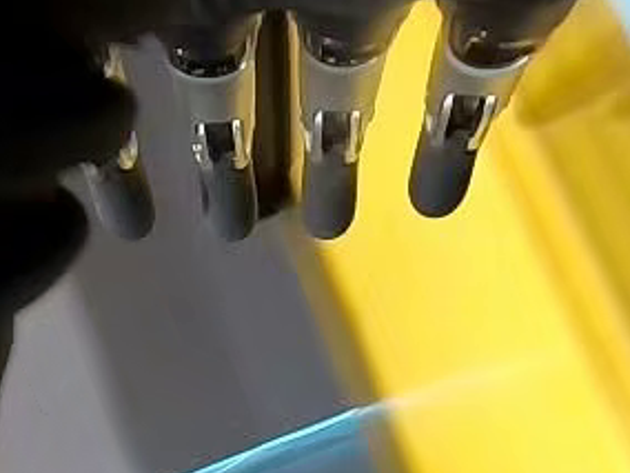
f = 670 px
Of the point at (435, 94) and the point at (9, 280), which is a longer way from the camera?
point at (435, 94)

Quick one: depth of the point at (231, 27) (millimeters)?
112

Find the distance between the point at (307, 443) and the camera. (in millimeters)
855

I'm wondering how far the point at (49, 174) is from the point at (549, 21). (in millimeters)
67

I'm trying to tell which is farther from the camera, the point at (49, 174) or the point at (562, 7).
point at (562, 7)

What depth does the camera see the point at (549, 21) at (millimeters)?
94

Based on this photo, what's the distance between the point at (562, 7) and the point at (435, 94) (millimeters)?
48

